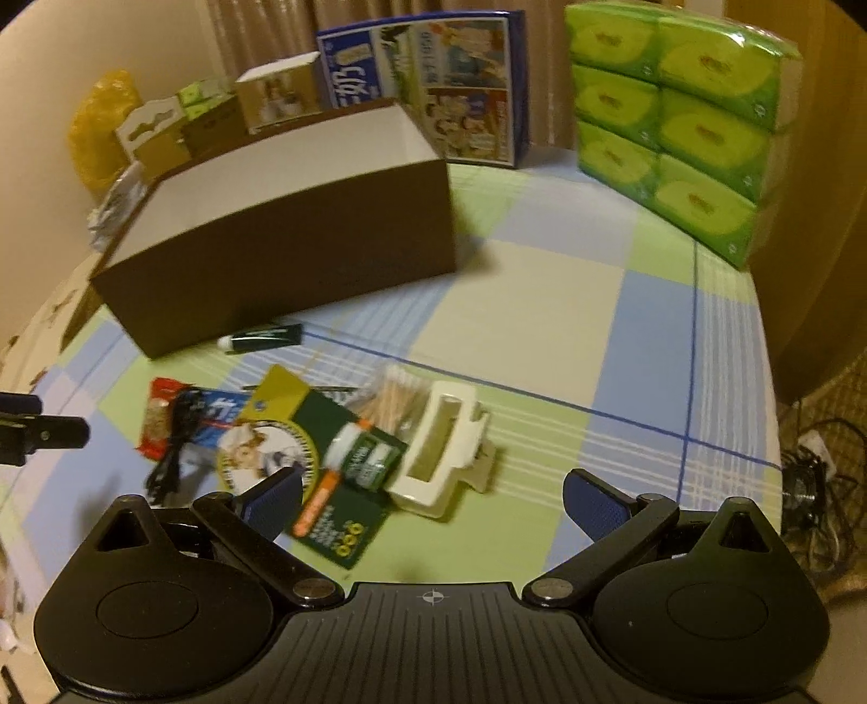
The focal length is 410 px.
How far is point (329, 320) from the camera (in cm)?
35.3
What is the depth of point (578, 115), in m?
0.41
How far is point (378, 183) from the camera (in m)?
0.28
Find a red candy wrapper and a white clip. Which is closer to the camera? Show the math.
Red candy wrapper: at (163, 389), depth ≈ 28.7 cm
White clip: at (467, 455), depth ≈ 23.2 cm
Depths: 23.2 < 28.7
Closer to the camera: white clip
